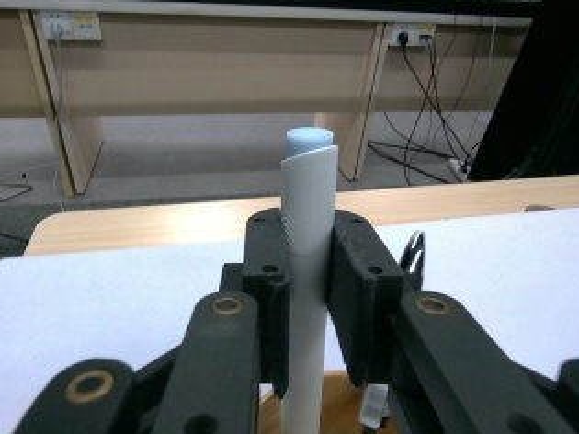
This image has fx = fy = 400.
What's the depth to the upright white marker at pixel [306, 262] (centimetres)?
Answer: 9.9 centimetres.
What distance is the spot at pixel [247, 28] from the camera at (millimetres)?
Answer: 1408 millimetres.
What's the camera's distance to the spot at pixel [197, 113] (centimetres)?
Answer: 155.6 centimetres.
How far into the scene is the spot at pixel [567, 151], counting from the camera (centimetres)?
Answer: 132.3 centimetres.
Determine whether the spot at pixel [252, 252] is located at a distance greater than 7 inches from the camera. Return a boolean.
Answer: False
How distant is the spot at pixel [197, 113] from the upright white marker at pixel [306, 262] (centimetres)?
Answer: 156.1 centimetres.
